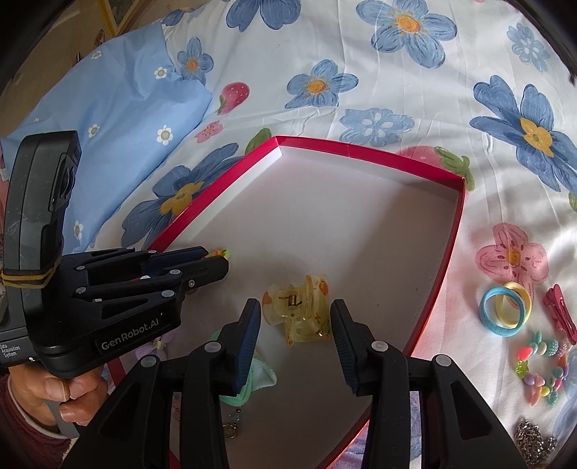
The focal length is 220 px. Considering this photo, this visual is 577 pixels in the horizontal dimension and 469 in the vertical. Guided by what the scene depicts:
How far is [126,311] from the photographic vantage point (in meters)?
0.074

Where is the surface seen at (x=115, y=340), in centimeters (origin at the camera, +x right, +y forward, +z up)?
(-7.4, 6.5, -3.9)

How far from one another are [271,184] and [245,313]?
6.37 inches

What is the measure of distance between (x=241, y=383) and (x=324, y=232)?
0.414 feet

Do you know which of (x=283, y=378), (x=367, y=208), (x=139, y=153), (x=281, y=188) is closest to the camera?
(x=283, y=378)

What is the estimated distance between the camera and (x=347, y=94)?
31.5 cm

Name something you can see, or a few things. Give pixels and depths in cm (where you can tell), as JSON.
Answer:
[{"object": "white floor", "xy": [384, 240], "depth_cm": 15.0}, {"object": "light blue pillow", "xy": [119, 119]}, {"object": "silver chain", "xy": [534, 444]}, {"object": "pastel bead bracelet", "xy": [541, 368]}, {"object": "red clip", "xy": [559, 314]}, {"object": "small chain", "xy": [231, 426]}]

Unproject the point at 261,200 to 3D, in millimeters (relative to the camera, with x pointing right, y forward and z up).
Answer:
(-31, 218, 47)

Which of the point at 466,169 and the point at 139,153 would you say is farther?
the point at 139,153

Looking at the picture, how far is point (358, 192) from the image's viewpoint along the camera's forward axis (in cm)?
18.7

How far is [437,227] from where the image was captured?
5.52 inches

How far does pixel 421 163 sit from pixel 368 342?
154mm

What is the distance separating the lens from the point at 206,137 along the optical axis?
42.6 centimetres

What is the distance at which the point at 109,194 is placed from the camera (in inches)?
14.68

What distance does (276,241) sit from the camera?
7.07 inches

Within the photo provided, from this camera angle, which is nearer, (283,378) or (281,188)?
(283,378)

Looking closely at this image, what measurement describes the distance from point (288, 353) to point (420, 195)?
0.159m

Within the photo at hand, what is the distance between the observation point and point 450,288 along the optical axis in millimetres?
123
